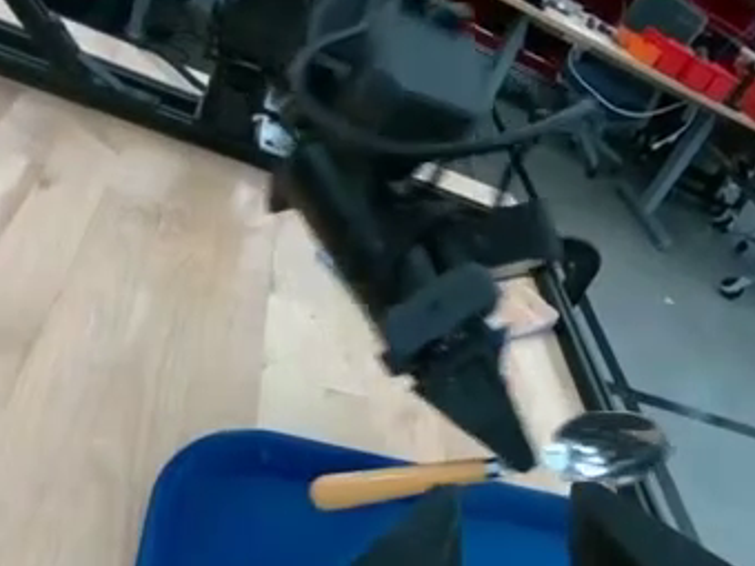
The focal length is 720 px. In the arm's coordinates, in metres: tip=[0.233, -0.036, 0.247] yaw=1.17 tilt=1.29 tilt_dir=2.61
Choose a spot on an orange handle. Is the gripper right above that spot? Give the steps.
Orange handle: at (394, 484)
Where the gripper would land: below the image
Error right in the image ≈ 0.059 m
Error up in the image ≈ 0.225 m
Image right, in the arm's axes = (cos(yaw), sin(yaw)) = (cos(1.17), sin(1.17)) = (0.390, 0.921)
Image up, in the arm's axes = (-sin(yaw), cos(yaw)) = (-0.921, 0.390)
Move = error right * image right + error up * image up = 0.059 * (0.390, 0.921) + 0.225 * (-0.921, 0.390) = (-0.184, 0.142) m
Target = tip + move = (0.233, -0.036) + (-0.184, 0.142) = (0.049, 0.106) m
Length of the move = sqrt((-0.184)^2 + 0.142^2) = 0.232 m
Lined up (within 0.02 m)? 0.232 >= 0.02, so no
